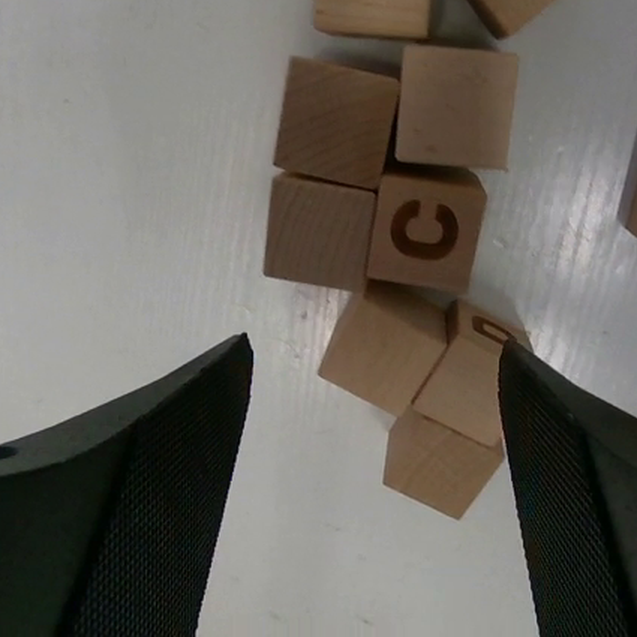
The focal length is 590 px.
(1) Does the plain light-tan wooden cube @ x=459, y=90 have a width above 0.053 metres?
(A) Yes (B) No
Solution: (B)
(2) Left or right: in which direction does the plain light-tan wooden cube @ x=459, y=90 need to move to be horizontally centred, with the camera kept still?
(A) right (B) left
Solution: (B)
